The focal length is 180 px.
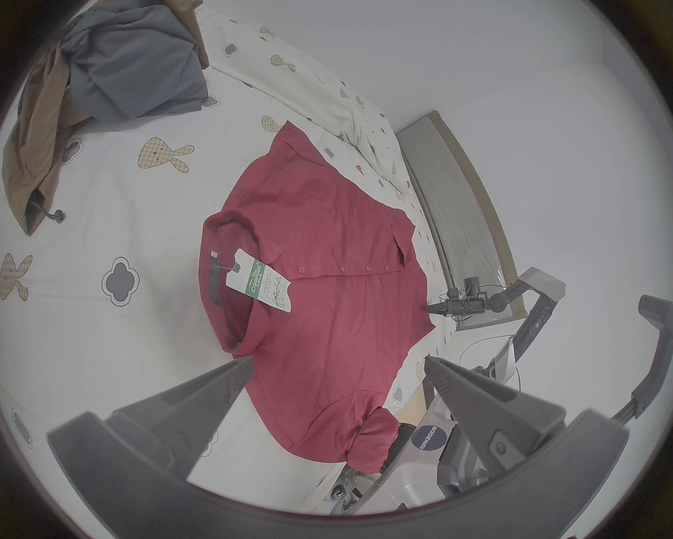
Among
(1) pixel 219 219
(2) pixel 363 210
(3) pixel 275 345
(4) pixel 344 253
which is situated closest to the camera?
(1) pixel 219 219

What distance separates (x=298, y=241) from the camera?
0.974 feet

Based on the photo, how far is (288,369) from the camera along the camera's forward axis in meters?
0.211

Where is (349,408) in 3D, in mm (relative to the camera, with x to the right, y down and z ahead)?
(21, 231, 259)

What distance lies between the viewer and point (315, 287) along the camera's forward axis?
0.956ft

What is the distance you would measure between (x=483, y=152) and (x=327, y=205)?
51.22 inches

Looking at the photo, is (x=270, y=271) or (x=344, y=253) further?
(x=344, y=253)

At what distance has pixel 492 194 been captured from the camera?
87.2 centimetres

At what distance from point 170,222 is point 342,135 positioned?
23.81 inches

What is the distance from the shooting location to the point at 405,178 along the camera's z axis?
2.496ft

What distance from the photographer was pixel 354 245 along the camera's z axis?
407mm

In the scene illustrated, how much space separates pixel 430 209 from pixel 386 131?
0.557 m

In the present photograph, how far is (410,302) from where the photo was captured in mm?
523

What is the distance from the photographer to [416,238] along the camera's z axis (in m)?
0.776

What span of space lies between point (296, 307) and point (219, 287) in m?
0.106

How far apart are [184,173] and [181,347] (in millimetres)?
224

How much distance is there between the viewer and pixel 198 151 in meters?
0.206

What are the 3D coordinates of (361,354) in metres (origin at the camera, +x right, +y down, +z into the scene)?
(0.046, 0.157, 0.322)

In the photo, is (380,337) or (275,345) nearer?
(275,345)

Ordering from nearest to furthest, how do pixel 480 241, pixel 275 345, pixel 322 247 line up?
pixel 275 345 → pixel 322 247 → pixel 480 241

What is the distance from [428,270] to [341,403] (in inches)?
27.24

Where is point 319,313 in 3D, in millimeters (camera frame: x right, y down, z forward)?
(-27, 67, 278)

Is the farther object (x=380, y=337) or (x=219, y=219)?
(x=380, y=337)
